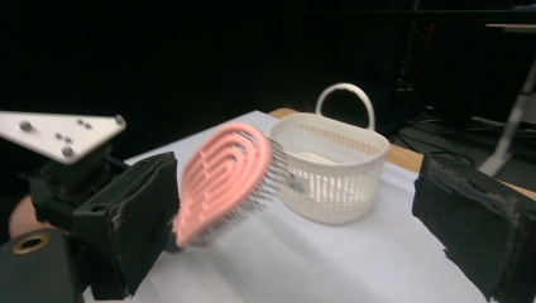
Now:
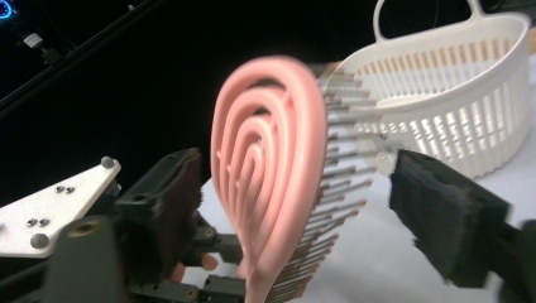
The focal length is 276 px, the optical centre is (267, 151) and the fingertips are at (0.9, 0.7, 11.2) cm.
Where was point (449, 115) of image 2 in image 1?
[332, 178]
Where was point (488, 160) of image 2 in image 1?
[343, 216]
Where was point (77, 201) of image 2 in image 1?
[92, 137]
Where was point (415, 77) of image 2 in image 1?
[329, 145]
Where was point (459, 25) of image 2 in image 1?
[360, 129]
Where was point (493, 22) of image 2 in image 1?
[375, 136]
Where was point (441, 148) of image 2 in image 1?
[321, 197]
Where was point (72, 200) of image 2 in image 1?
[89, 134]
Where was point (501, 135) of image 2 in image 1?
[355, 203]
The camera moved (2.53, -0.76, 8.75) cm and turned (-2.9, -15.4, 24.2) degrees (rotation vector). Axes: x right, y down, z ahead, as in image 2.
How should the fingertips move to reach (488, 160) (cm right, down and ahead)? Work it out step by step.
Match in image 1: (343, 216)
Lens distortion: small
Corrected for the turn = (343, 216) rotated by (2.9, 15.4, -24.2) degrees = (449, 151)
Shift in x = 449 - 488 = -39 px
Pixels from centre = 449 - 267 = 182 px
Depth = (focal length · move right - pixels from centre · move ahead) / shift = (276 · 2.53 - 182 · 8.75) / (-39) = (698.28 - 1592.5) / (-39) = -894.22 / (-39) = 22.9 cm
Right of the camera ≈ 18.6 cm
Down from the camera ≈ 0.8 cm
From the fingertips = (right, down, depth) - fingertips = (18.6, 0.8, 22.9) - (0.9, 0.7, 11.2) = (17.7, 0.1, 11.7) cm
Is that point where the fingertips would close? no
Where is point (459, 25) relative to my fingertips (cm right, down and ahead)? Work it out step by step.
Match in image 1: (360, 129)
Lens distortion: small
Corrected for the turn = (360, 129) rotated by (2.9, 15.4, -24.2) degrees = (428, 53)
Shift in x = 428 - 459 = -31 px
Pixels from centre = 428 - 267 = 161 px
Depth = (focal length · move right - pixels from centre · move ahead) / shift = (276 · 2.53 - 161 · 8.75) / (-31) = (698.28 - 1408.75) / (-31) = -710.47 / (-31) = 22.9 cm
Right of the camera ≈ 16.1 cm
Down from the camera ≈ -10.6 cm
From the fingertips = (right, down, depth) - fingertips = (16.1, -10.6, 22.9) - (0.9, 0.7, 11.2) = (15.2, -11.3, 11.7) cm
Is that point where the fingertips would close? no
